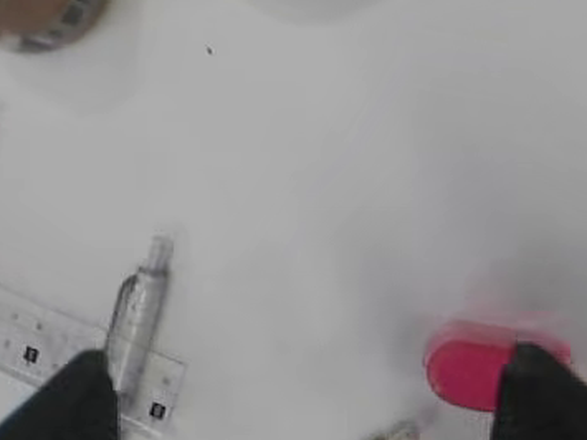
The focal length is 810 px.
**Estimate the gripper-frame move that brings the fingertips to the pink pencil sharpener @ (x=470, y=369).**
Go 0.048 meters to the right, 0.062 meters down and 0.084 meters forward.

